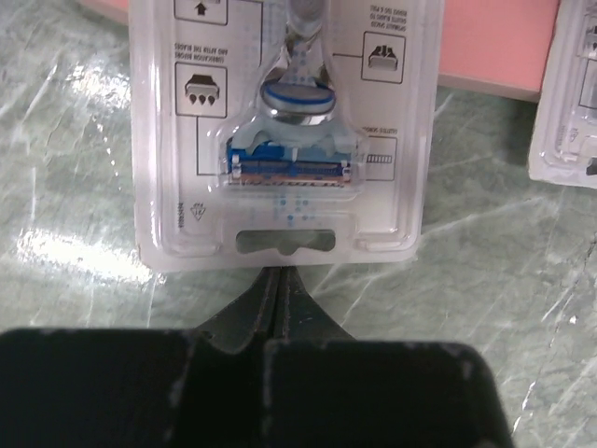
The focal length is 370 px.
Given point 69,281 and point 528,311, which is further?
point 528,311

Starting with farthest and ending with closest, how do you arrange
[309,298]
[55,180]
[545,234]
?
[545,234], [55,180], [309,298]

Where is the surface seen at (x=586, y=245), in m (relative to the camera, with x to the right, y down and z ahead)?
(0.165, 0.011, 0.205)

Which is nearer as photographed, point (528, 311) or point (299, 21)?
point (299, 21)

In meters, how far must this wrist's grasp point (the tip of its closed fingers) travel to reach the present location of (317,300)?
0.031

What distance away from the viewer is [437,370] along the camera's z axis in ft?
0.104

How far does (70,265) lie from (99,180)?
0.035 metres

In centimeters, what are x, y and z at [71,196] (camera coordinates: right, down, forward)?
(-8.6, -1.1, 13.8)

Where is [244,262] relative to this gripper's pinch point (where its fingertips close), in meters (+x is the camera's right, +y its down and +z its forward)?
(-0.012, -0.005, -0.021)

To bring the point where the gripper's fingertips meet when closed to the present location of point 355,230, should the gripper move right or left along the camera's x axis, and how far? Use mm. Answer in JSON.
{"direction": "right", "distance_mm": 28}

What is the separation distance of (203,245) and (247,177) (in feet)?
0.089

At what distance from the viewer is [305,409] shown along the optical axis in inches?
1.17

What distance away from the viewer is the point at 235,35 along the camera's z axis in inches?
4.41

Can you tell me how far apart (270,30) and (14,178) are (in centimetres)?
10.7

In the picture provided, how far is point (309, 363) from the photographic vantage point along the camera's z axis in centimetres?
3.2

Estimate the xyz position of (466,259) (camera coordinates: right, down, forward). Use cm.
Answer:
(8.7, 1.7, 18.7)

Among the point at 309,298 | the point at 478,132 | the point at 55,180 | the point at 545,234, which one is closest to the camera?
the point at 309,298

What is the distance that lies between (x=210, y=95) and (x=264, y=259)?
0.057 m

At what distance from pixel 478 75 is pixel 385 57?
0.041 metres

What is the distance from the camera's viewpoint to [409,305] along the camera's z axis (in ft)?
0.600

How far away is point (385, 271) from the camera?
17.6cm

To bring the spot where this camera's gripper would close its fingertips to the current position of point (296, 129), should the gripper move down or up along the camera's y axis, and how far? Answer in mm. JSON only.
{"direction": "up", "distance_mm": 48}

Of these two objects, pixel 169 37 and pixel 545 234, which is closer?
pixel 169 37

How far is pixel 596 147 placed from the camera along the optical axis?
0.514 ft

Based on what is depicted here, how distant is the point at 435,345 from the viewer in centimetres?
3.3

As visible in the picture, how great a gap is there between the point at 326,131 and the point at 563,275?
0.177 m

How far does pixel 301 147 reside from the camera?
11.6 cm
